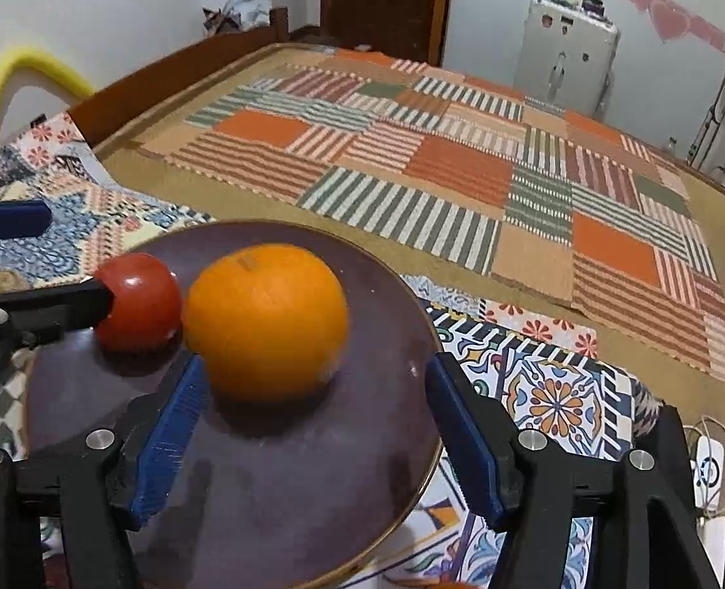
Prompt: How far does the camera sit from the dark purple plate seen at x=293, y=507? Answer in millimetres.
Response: 139 millimeters

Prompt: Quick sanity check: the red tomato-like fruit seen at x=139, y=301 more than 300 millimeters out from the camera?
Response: no

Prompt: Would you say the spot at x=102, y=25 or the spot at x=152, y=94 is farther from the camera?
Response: the spot at x=102, y=25

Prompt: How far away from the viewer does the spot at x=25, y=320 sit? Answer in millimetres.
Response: 89 millimeters

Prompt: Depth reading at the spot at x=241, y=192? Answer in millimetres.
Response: 588 millimeters

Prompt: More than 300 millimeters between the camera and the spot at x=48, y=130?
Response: yes

